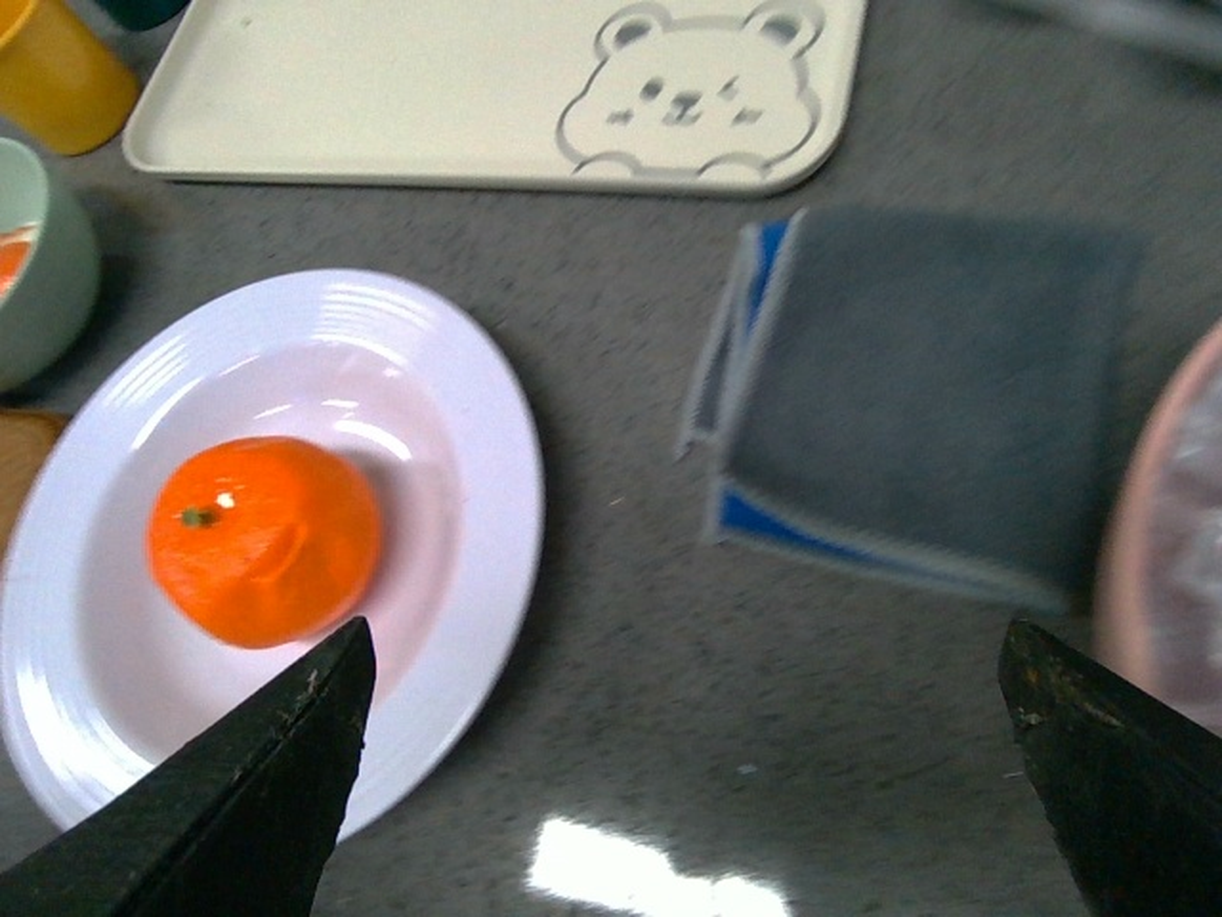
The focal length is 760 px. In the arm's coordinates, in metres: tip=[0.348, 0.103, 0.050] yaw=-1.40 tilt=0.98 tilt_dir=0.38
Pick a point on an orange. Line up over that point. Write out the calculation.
Orange: at (264, 524)
Spot straight below the gripper: (784, 739)
Error right in the image ≈ -0.153 m
Error up in the image ≈ 0.062 m
Image right, in the arm's axes = (cos(yaw), sin(yaw)) = (cos(-1.40), sin(-1.40)) = (0.170, -0.985)
Image up, in the arm's axes = (-sin(yaw), cos(yaw)) = (0.985, 0.170)
Move = error right × image right + error up × image up = -0.153 × (0.170, -0.985) + 0.062 × (0.985, 0.170) = (0.035, 0.161) m
New position = tip + move = (0.348, 0.103) + (0.035, 0.161) = (0.383, 0.264) m
Length of the move = √(0.035² + 0.161²) = 0.165 m
Lined up to begin with (within 0.02 m)? 0.165 ≥ 0.02, so no
